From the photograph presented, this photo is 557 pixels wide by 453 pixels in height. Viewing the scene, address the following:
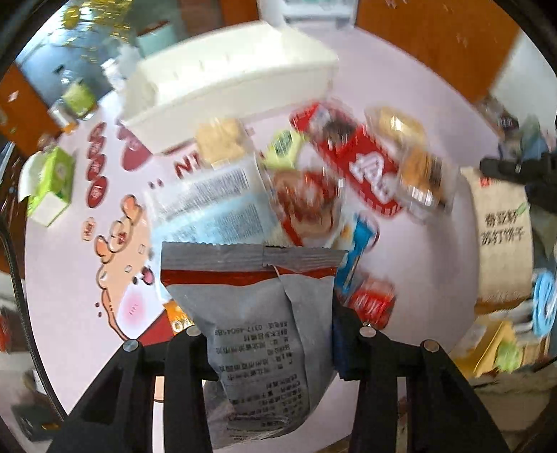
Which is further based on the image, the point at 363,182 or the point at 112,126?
the point at 112,126

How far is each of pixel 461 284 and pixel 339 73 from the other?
0.441 m

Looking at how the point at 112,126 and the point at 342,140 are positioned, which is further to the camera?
the point at 112,126

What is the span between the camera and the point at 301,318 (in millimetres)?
83

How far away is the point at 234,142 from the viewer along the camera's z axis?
0.265 m

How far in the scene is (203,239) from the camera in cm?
21.7

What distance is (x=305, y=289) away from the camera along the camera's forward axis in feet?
0.302

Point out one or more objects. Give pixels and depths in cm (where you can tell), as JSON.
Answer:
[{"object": "pink table", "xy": [415, 264], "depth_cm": 22.9}, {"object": "grey snack bag", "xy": [258, 314], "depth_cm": 7.8}, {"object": "green tissue box", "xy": [52, 184]}, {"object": "white storage bin", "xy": [228, 80], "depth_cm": 22.5}]

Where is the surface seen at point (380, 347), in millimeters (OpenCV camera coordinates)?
(37, 43, 65)

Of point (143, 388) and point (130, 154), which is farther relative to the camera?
point (130, 154)

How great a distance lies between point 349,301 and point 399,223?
12.6 centimetres

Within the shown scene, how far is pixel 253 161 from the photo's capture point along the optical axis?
0.841 ft

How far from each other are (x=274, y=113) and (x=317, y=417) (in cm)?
41.3

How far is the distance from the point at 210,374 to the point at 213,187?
200 mm

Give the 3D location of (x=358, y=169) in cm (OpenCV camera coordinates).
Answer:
(10.7, -7.8, 27.6)

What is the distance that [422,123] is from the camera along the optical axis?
1.044 feet

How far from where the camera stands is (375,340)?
0.069m

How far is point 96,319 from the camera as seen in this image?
208mm
